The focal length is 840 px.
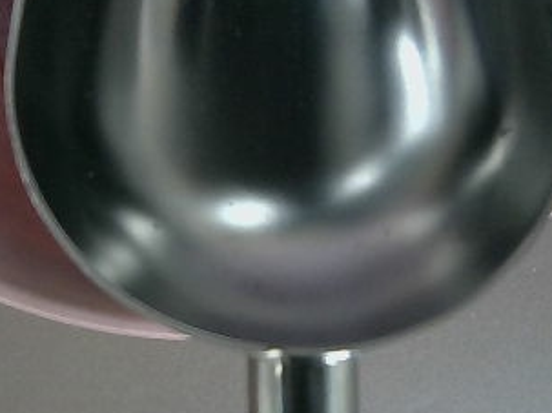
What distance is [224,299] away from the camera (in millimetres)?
128

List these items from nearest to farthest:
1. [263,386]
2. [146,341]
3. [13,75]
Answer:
[263,386]
[13,75]
[146,341]

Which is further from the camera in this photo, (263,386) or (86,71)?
(86,71)

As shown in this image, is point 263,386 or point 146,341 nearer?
point 263,386

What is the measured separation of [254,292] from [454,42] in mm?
51

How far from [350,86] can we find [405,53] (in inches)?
0.41

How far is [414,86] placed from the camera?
0.135 metres

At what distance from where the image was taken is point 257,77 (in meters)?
0.134

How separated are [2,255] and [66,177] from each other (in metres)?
0.031

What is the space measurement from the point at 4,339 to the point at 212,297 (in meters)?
0.150

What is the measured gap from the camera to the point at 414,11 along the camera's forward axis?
0.136 m

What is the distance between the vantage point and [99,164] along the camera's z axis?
137 mm

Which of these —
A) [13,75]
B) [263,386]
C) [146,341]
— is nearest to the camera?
[263,386]

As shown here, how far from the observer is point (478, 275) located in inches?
5.13

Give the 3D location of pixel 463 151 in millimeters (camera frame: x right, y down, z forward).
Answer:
(30, -9, 134)

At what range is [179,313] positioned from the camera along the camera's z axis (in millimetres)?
127

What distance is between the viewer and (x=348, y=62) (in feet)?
0.440

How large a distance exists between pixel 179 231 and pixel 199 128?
0.056 ft

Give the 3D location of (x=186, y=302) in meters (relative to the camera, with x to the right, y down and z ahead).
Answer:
(-0.014, 0.015, 0.128)

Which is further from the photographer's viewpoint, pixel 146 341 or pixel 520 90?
pixel 146 341

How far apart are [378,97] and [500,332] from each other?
0.595ft

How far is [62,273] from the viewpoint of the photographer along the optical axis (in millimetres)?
164

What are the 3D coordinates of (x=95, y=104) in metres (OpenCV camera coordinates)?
(-0.030, -0.017, 0.139)
